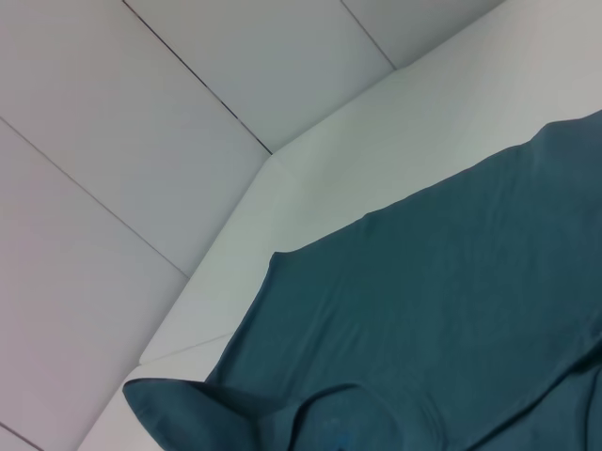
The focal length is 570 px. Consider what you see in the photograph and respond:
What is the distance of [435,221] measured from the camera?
574mm

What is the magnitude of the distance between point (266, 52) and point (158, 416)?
818 mm

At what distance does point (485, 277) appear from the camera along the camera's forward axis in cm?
45.4

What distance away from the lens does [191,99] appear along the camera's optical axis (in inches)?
47.81

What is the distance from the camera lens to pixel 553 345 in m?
0.358

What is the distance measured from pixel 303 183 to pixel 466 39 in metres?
0.354

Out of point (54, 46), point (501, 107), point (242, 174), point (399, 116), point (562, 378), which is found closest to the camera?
point (562, 378)

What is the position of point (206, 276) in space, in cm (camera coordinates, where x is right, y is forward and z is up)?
(-18.0, 102.5, -8.7)

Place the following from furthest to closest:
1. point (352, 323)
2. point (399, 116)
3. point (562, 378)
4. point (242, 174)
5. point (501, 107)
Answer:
point (242, 174), point (399, 116), point (501, 107), point (352, 323), point (562, 378)

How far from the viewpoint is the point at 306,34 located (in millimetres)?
1080

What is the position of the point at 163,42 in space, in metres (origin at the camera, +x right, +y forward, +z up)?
(-0.299, 1.197, 0.387)

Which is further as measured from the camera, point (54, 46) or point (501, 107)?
point (54, 46)

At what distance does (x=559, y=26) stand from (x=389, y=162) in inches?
10.24

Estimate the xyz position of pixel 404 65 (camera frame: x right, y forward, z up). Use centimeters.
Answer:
(18.2, 106.3, 30.3)

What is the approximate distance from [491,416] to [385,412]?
0.316 feet

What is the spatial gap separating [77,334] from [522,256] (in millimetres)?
750

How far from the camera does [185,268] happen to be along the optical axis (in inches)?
43.17

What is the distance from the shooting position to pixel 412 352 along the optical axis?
45.3cm

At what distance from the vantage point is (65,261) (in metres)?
0.958

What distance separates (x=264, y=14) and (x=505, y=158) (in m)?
0.671

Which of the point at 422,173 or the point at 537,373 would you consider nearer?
the point at 537,373

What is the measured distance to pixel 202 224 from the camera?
115.0 centimetres

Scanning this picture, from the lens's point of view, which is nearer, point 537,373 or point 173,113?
point 537,373
